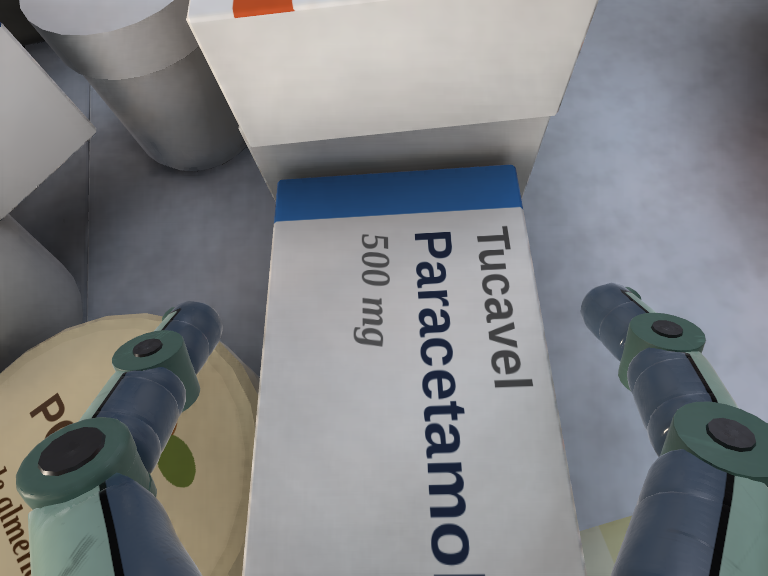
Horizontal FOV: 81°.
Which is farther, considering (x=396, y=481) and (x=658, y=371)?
(x=396, y=481)

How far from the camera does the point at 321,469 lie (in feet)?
0.29

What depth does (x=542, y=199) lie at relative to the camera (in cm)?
15.7

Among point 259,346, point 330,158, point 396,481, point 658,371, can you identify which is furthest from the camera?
point 259,346

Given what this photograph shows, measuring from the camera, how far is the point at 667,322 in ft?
0.24

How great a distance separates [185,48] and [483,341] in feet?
0.39

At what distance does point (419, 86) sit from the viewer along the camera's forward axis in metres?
0.09

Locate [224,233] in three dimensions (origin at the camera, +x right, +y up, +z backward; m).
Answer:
(-0.057, 0.019, -0.161)

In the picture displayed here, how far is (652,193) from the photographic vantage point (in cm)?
15.5

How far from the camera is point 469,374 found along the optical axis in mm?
94

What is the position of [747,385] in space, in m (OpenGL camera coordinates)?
(0.102, -0.027, -0.127)

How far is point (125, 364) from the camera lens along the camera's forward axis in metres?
0.07

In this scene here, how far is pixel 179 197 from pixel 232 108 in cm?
8.9

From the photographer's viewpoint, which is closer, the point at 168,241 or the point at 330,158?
the point at 330,158

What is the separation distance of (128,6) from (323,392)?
0.12 metres

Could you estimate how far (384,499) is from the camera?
0.282 ft

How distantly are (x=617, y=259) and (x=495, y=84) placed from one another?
8.2 cm

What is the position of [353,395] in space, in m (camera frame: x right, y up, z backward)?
(-0.006, -0.022, -0.094)

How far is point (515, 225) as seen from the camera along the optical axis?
10.8 cm

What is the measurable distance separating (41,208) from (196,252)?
0.07 meters

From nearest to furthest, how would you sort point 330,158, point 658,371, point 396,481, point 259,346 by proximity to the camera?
point 658,371 < point 396,481 < point 330,158 < point 259,346

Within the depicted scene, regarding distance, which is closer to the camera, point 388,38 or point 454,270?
point 388,38

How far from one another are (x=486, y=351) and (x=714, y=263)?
9.7cm
